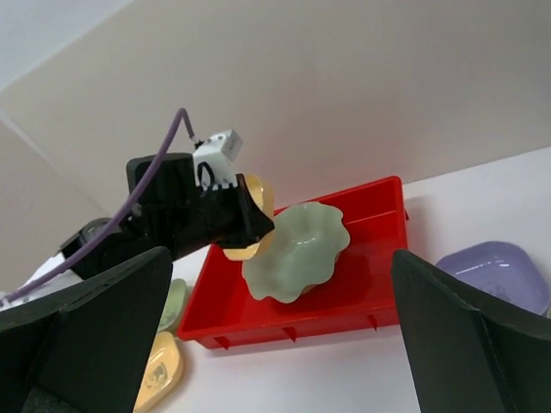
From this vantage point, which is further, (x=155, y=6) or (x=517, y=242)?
(x=155, y=6)

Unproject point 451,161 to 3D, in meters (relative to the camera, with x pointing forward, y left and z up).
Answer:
(0.749, -0.353, 0.090)

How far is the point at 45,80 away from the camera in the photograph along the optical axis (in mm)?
807

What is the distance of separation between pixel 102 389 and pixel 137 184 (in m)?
0.328

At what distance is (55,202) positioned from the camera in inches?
38.38

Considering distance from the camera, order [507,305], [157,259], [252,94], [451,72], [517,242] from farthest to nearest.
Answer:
[252,94], [451,72], [517,242], [157,259], [507,305]

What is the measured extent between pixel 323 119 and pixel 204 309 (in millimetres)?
442

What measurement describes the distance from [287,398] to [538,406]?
593mm

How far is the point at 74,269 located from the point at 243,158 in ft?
1.710

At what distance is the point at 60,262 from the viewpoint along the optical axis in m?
0.387

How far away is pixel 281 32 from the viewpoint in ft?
2.104

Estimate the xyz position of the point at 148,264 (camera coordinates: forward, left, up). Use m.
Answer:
(0.128, 0.042, -0.019)

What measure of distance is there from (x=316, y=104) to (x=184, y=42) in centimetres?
26.2

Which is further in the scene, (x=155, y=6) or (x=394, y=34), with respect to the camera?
(x=155, y=6)

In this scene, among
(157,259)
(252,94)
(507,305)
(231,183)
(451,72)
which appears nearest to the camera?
(507,305)

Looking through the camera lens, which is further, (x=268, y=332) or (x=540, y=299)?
(x=268, y=332)

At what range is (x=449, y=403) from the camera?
0.091m

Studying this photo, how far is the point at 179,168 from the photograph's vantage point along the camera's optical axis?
16.21 inches

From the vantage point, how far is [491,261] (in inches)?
22.55

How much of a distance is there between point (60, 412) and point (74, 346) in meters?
0.013

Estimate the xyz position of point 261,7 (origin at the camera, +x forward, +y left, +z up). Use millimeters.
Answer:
(621, 23, 323)

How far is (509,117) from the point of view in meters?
0.664

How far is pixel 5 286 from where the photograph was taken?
83.6 centimetres
